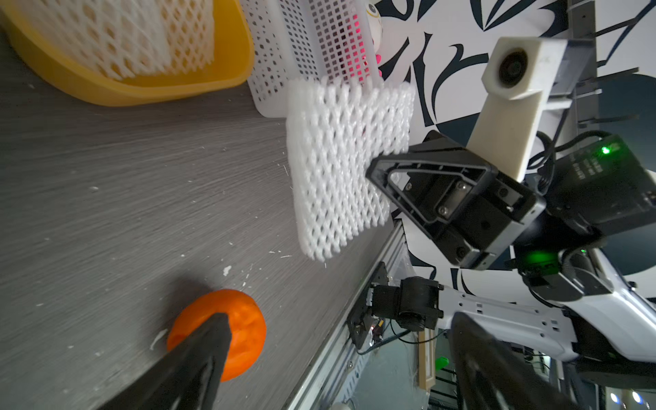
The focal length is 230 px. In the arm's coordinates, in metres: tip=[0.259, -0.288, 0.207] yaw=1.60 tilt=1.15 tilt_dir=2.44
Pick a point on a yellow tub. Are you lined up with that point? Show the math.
Yellow tub: pixel (71, 70)
Spot straight below the gripper: (151, 297)
Gap right in the image: about -0.082 m
Gap up in the image: about 0.121 m
Image right, in the arm's axes = (cos(yaw), sin(yaw)) = (cos(1.60), sin(1.60)) = (-0.029, 1.000)
Image up, in the arm's axes = (-sin(yaw), cos(yaw)) = (-1.000, -0.029)
Move = gap right * image right + gap up * image up = -0.082 * (-0.029, 1.000) + 0.121 * (-1.000, -0.029) = (-0.119, -0.086) m
Goal = tip + move = (0.259, -0.288) + (-0.119, -0.086) = (0.140, -0.374) m
Length of the move = sqrt((-0.119)^2 + (-0.086)^2) = 0.147 m
Lined up (within 0.02 m)? 0.147 >= 0.02, so no
